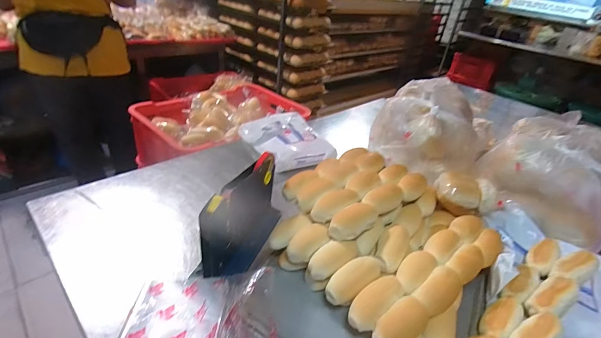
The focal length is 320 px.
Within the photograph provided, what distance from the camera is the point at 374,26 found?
98.88 inches

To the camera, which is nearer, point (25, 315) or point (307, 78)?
point (25, 315)

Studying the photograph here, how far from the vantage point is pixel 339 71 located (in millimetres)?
2545

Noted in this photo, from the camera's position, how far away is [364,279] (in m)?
0.47

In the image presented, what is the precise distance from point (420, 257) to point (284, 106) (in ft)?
2.78

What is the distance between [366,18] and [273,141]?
1948mm

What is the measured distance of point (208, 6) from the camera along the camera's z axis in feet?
6.75

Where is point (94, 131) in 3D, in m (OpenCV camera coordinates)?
(-0.909, -0.167, 1.398)

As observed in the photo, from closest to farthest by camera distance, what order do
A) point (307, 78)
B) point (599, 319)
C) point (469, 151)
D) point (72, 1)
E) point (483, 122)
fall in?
point (599, 319)
point (469, 151)
point (483, 122)
point (72, 1)
point (307, 78)

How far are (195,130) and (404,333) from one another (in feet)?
2.48

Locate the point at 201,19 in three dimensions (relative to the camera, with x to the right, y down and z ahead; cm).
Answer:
(-56.9, -85.9, 181.6)

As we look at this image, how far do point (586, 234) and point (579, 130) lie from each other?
0.890ft

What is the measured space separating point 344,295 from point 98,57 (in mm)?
1281

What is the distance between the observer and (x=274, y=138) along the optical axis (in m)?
0.83

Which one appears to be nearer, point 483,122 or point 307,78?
point 483,122

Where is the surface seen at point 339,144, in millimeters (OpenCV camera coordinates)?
(150, -93, 1210)

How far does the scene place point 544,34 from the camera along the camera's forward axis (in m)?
2.22

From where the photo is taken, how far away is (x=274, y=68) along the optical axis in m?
1.93

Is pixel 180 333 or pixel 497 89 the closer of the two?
pixel 180 333

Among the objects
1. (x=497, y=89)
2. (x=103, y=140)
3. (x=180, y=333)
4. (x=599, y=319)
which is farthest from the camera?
(x=497, y=89)

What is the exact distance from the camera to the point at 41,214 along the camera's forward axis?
563 millimetres

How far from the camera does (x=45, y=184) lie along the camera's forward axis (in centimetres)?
158.1

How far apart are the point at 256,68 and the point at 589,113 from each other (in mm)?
2232
